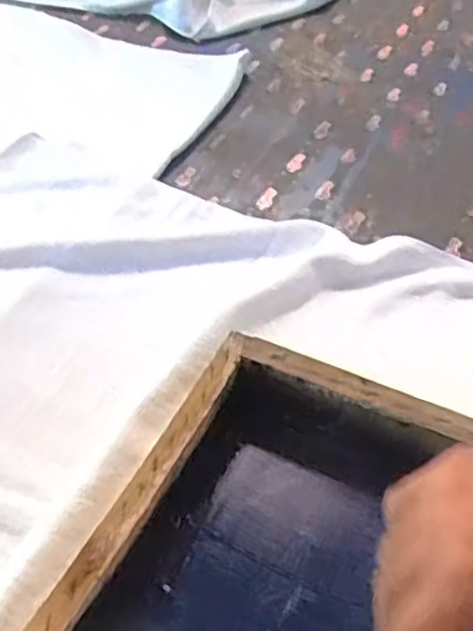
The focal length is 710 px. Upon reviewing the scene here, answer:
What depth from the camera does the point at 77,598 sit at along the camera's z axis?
0.414 meters

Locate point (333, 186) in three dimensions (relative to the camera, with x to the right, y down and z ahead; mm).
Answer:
(106, -141, 768)

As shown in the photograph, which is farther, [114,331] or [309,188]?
[309,188]

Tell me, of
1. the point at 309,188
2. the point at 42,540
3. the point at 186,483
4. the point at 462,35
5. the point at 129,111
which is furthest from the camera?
the point at 462,35

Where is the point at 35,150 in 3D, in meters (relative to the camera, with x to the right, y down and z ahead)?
(-0.230, -0.188, 0.816)

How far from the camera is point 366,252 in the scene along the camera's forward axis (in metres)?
0.655

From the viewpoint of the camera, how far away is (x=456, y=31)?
1.026 metres

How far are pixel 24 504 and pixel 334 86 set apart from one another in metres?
0.670

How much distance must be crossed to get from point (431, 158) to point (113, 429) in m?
0.482

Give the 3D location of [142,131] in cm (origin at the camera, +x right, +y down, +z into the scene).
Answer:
(-11.3, -22.2, 85.3)

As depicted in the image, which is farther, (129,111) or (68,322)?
(129,111)

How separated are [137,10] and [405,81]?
0.467m

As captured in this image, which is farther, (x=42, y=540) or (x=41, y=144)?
(x=41, y=144)

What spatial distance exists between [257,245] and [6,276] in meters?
0.237

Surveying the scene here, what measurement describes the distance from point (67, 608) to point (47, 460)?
145mm

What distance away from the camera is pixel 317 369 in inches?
20.43

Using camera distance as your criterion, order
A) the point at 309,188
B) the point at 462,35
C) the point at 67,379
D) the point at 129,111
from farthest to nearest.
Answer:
the point at 462,35 → the point at 129,111 → the point at 309,188 → the point at 67,379

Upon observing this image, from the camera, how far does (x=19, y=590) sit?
0.449 m

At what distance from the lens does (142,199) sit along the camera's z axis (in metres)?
0.761

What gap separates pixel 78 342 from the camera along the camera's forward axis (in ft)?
2.033

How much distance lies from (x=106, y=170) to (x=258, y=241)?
22.5 cm

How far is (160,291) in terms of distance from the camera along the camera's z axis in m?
0.661

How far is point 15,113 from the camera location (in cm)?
92.1
